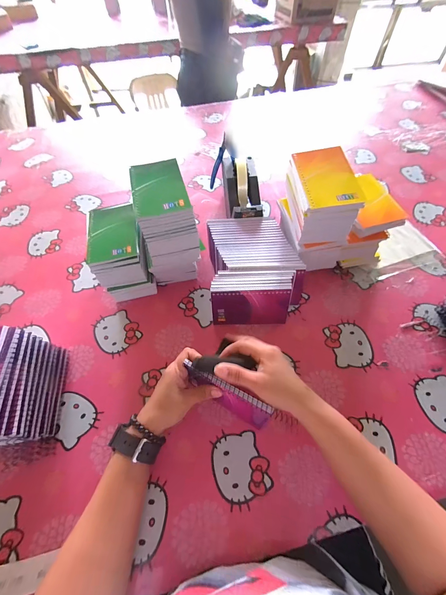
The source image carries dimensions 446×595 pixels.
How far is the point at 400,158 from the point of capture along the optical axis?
71.9 centimetres

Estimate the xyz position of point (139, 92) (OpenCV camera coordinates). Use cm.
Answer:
(-66.7, -163.7, 200.2)

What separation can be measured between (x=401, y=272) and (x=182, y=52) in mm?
1567

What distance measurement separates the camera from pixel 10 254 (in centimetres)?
55.5

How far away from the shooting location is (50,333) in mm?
454

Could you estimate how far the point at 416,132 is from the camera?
79.0 centimetres

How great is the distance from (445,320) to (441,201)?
354mm

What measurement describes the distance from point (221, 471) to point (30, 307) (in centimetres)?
44.8

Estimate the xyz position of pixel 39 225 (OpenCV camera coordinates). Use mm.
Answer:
(-441, -172, 605)

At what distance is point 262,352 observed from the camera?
0.32m

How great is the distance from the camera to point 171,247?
400mm

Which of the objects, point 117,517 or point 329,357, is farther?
point 329,357

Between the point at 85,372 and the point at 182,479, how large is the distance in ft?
0.74

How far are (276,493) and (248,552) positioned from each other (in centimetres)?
6.7

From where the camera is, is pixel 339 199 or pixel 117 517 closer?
pixel 117 517

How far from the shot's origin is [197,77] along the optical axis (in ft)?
4.46

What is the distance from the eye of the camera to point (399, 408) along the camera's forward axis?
14.83 inches

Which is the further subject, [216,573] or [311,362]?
[311,362]

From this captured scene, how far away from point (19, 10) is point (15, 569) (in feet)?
9.10

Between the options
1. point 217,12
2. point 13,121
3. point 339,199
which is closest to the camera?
point 339,199

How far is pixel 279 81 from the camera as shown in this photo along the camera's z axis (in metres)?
1.73

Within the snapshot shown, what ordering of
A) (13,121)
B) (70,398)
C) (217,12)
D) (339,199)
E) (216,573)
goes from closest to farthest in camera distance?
(216,573) → (339,199) → (70,398) → (217,12) → (13,121)

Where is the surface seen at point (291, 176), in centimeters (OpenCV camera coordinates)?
(11.6, -20.5, 42.6)
